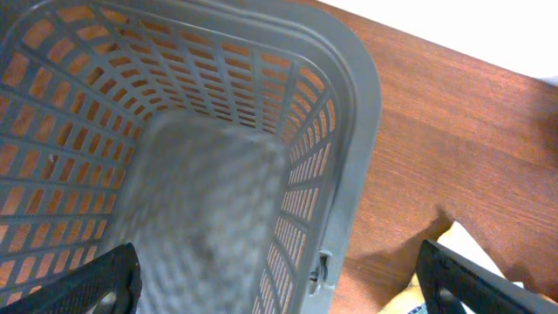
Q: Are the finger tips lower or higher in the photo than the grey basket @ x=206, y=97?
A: lower
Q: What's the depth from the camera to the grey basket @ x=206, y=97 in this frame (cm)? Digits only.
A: 35.7
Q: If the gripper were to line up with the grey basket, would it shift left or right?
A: left
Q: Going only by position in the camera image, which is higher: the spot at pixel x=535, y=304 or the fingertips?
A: the fingertips
